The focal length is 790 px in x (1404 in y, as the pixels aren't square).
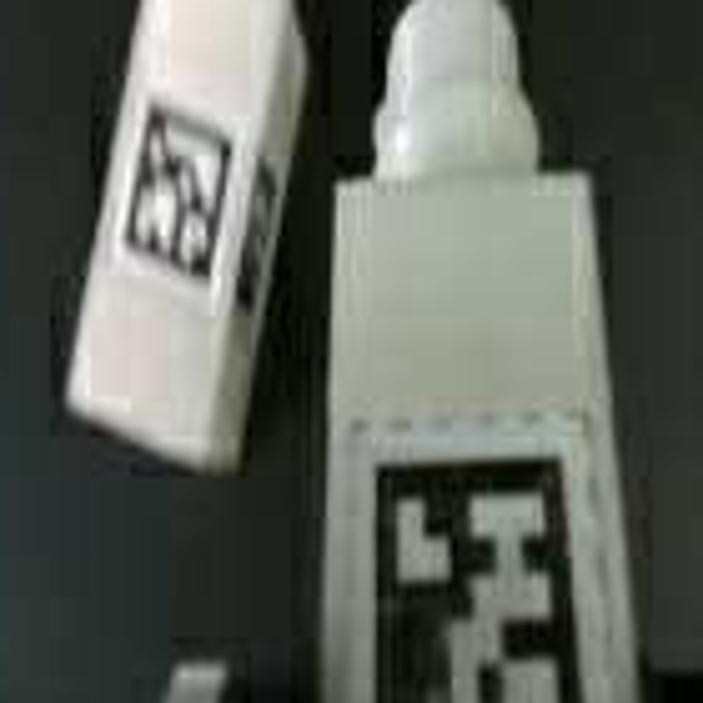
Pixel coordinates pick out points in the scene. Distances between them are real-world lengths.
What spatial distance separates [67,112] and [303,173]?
0.061 meters

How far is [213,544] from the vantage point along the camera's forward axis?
7.93 inches

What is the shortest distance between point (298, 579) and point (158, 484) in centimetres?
3.8

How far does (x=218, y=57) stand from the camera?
17.6 centimetres

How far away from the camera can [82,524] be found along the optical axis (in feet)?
0.672

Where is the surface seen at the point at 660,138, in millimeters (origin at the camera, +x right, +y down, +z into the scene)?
(78, -30, 195)

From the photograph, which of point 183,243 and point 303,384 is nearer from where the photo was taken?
point 183,243

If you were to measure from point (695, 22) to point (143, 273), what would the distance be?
0.139 metres

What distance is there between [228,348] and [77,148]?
0.200 ft

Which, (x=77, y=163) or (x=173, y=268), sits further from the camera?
(x=77, y=163)

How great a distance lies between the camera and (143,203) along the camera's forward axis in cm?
17.6

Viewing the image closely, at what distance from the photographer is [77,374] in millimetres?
177

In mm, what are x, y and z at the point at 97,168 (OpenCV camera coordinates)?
(-64, -26, 208)

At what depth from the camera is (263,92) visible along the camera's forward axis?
6.88 inches

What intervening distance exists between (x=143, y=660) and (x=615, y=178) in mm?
136

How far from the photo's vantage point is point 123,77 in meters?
0.209

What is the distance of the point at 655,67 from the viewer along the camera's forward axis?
0.196m

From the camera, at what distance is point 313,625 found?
19.9cm

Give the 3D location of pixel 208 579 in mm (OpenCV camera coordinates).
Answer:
(-35, 32, 201)

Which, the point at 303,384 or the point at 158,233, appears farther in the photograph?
the point at 303,384
